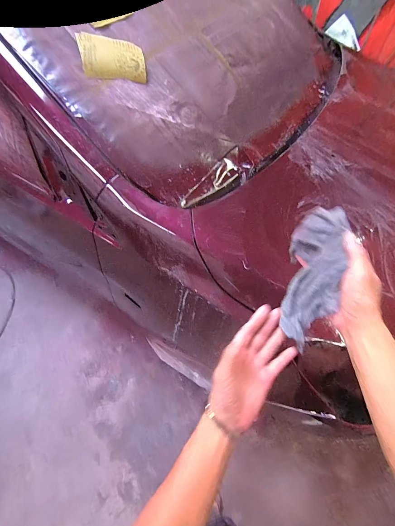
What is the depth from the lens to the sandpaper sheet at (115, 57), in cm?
57.9
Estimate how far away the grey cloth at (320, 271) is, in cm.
42.4
